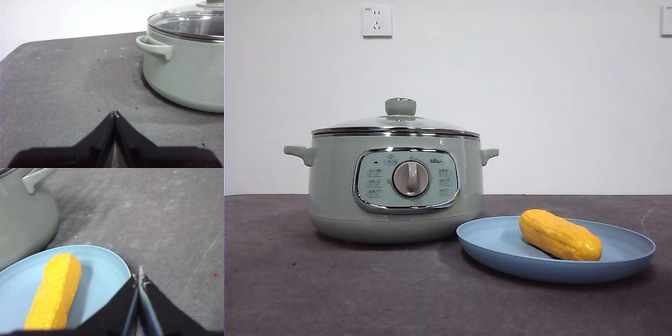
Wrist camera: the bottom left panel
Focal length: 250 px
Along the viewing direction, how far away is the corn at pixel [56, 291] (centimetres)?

27.4

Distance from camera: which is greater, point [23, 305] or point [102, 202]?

point [102, 202]

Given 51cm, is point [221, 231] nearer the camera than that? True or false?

True

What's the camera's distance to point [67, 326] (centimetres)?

27.5

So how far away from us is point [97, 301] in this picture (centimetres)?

29.3

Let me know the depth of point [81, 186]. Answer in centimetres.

61.5

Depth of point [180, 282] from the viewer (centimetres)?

28.8

